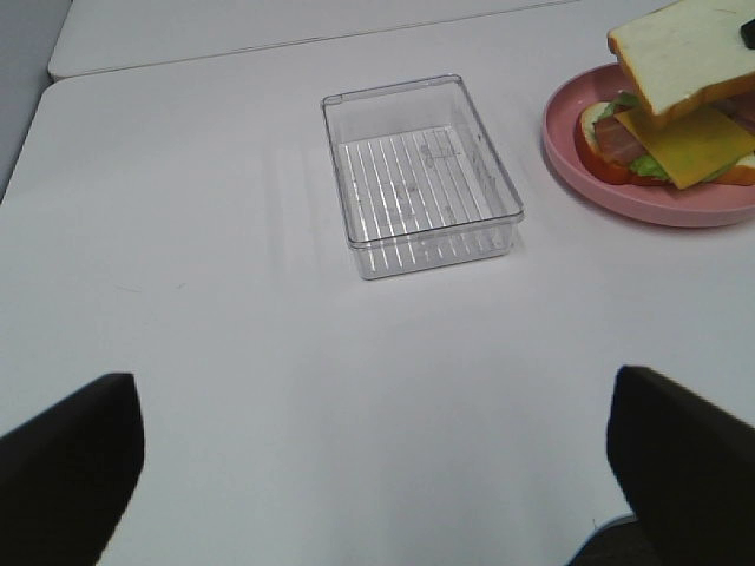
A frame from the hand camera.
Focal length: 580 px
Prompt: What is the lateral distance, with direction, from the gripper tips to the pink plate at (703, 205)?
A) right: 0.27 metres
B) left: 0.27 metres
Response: A)

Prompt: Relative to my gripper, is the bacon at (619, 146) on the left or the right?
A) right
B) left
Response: A)

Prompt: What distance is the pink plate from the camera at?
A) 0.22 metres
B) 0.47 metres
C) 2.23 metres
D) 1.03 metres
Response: B)

